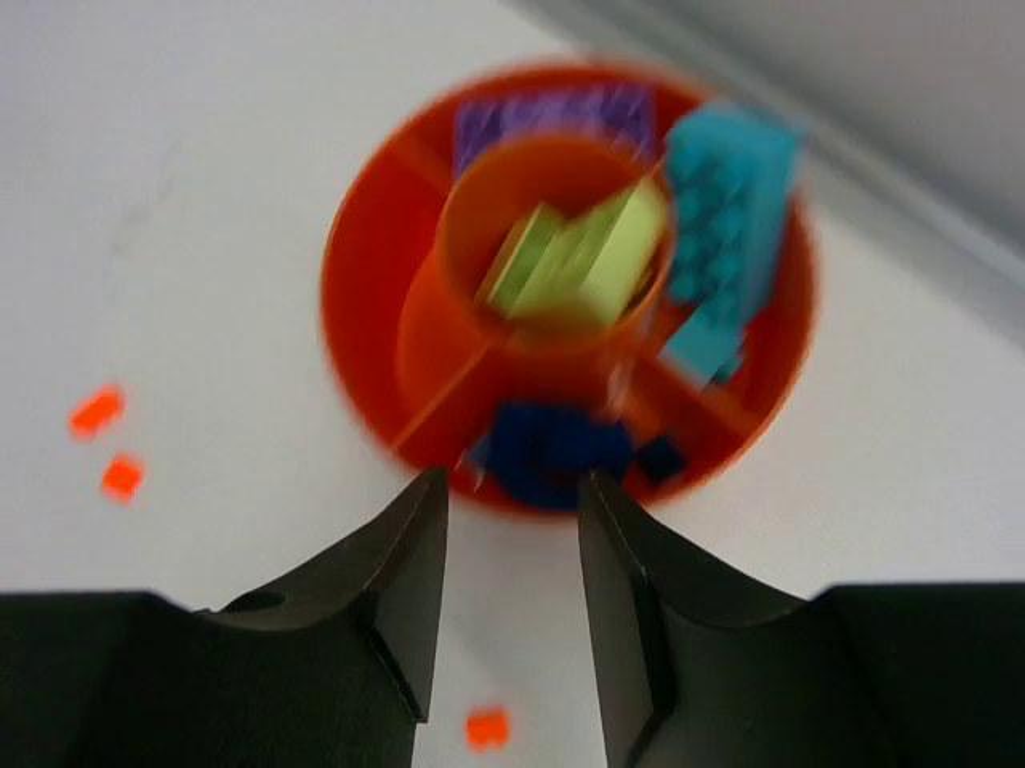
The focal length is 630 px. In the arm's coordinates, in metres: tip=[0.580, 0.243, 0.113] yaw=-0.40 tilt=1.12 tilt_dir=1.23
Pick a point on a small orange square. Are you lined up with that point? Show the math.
Small orange square: pixel (122, 476)
Going straight down, the gripper lands at: (535, 504)
Offset right in the picture ~ -0.199 m
Offset up in the picture ~ 0.020 m
Picture right, in the arm's axes = (cos(yaw), sin(yaw)) = (cos(-0.40), sin(-0.40)) = (0.921, -0.389)
Picture up, in the arm's axes = (-sin(yaw), cos(yaw)) = (0.389, 0.921)
Move = offset right * picture right + offset up * picture up = -0.199 * (0.921, -0.389) + 0.020 * (0.389, 0.921) = (-0.175, 0.096) m
Target = tip + move = (0.580, 0.243) + (-0.175, 0.096) = (0.405, 0.339) m
Distance to move = sqrt((-0.175)**2 + 0.096**2) = 0.200 m
Lined up (within 0.02 m)? 0.200 >= 0.02, so no
